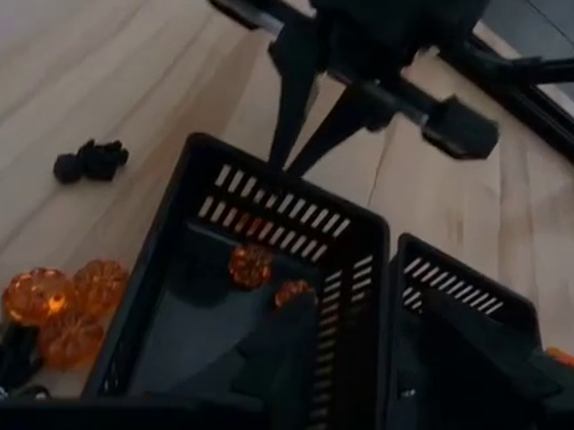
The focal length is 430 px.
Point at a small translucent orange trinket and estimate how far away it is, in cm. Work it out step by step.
Pixel: (39, 295)
Endpoints: (29, 271), (47, 321)
Size in pixels = sqrt((47 - 29)**2 + (321 - 271)**2) = 53 px
Real size ~ 2.3 cm
Distance = focal length * real size / size in pixels = 430 * 2.3 / 53 = 18.7 cm
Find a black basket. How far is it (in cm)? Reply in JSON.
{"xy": [234, 203], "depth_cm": 22.9}
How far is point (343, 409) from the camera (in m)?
0.203
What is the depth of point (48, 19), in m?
0.248
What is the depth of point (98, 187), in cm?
21.9
